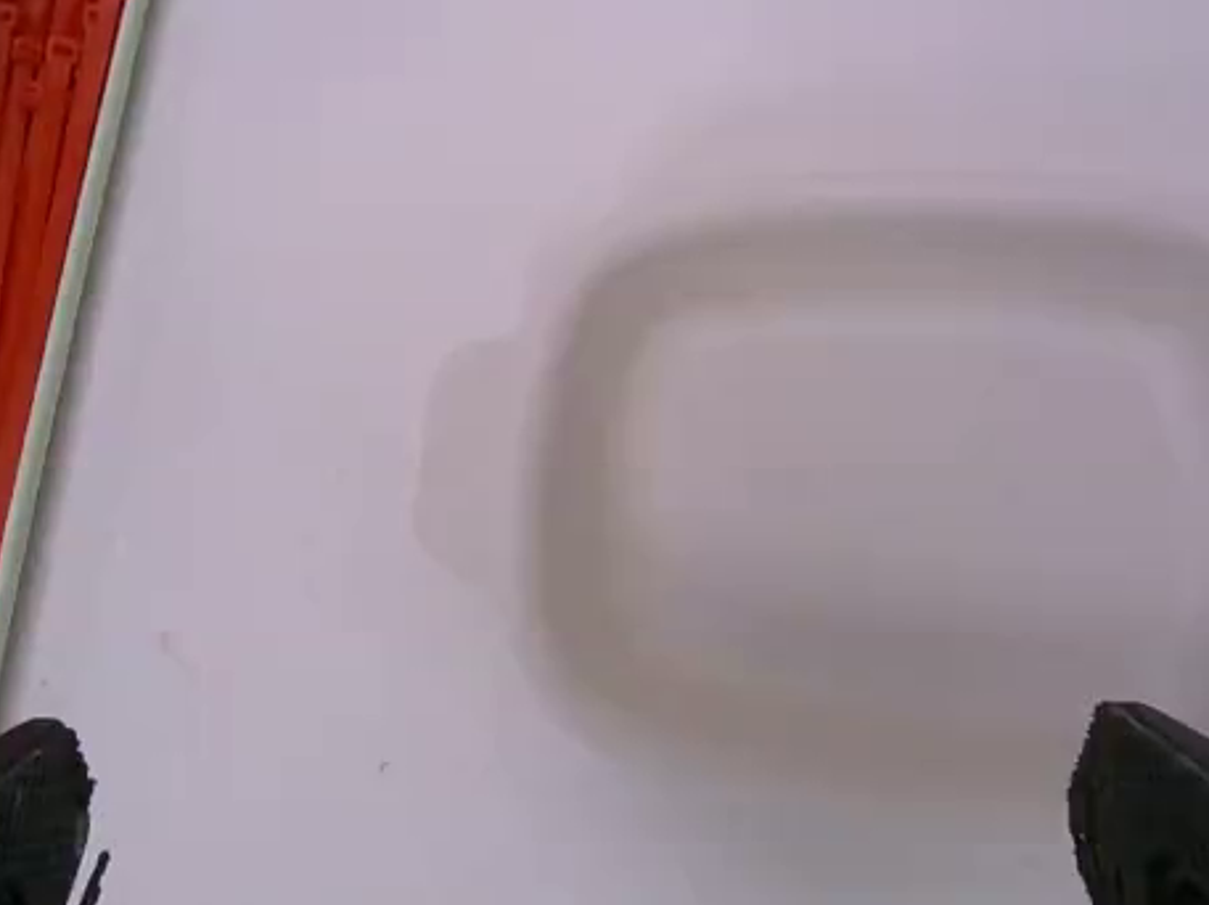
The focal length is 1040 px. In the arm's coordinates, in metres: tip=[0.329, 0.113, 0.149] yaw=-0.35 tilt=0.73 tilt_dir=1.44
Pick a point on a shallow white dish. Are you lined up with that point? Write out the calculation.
Shallow white dish: at (921, 488)
Spot straight below the gripper: (723, 703)
Gap right in the picture ≈ 0.054 m
Gap up in the picture ≈ 0.055 m
Picture right, in the arm's axes = (cos(yaw), sin(yaw)) = (cos(-0.35), sin(-0.35)) = (0.939, -0.343)
Picture up, in the arm's axes = (-sin(yaw), cos(yaw)) = (0.343, 0.939)
Move = gap right * picture right + gap up * picture up = 0.054 * (0.939, -0.343) + 0.055 * (0.343, 0.939) = (0.070, 0.033) m
New position = tip + move = (0.329, 0.113) + (0.070, 0.033) = (0.399, 0.146) m
Distance to move = sqrt(0.070^2 + 0.033^2) = 0.077 m
Lined up (within 0.02 m)? 0.077 >= 0.02, so no
